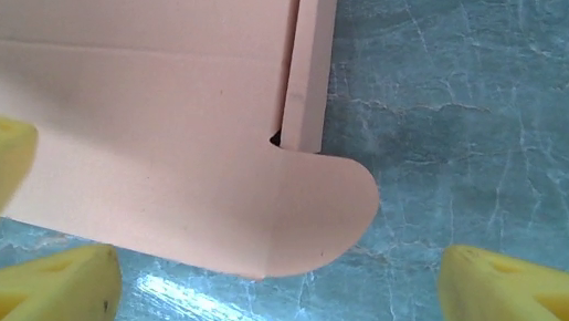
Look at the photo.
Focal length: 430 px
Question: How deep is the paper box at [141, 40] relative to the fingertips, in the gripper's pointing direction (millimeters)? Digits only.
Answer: 72

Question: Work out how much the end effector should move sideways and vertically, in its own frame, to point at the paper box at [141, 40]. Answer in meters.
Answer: left 0.046; up 0.027

